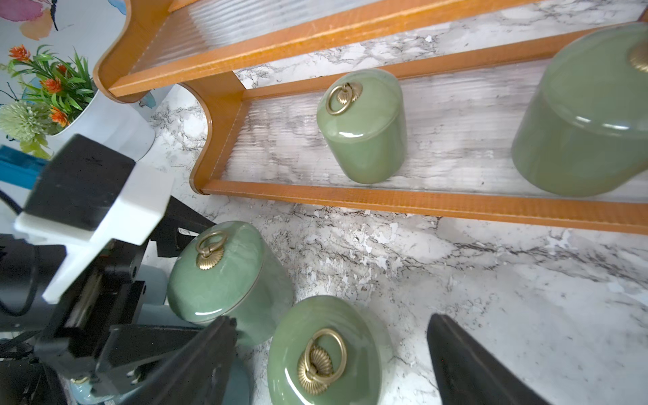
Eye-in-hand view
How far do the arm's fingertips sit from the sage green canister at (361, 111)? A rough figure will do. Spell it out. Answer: fourteen centimetres
